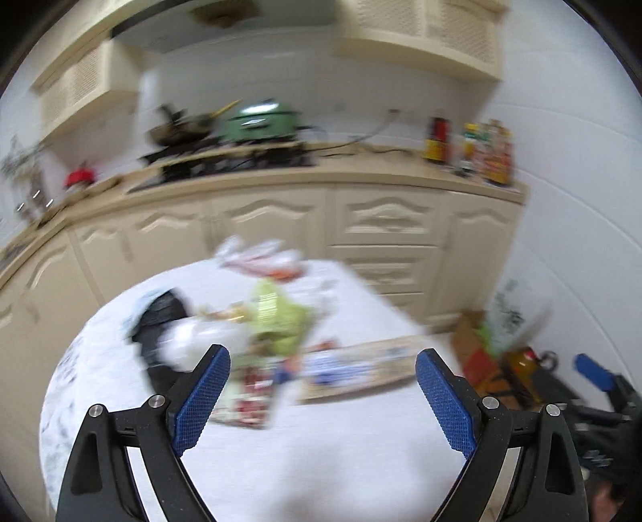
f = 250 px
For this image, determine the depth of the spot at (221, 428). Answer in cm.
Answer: Roughly 17.8 centimetres
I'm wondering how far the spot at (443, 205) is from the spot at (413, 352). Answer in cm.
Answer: Roughly 71.8 centimetres
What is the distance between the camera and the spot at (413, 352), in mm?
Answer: Roughly 227 millimetres
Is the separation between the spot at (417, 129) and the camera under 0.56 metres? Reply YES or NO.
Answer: NO
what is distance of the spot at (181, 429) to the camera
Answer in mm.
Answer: Roughly 62 millimetres
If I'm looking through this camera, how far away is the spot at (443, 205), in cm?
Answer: Roughly 77.2 centimetres
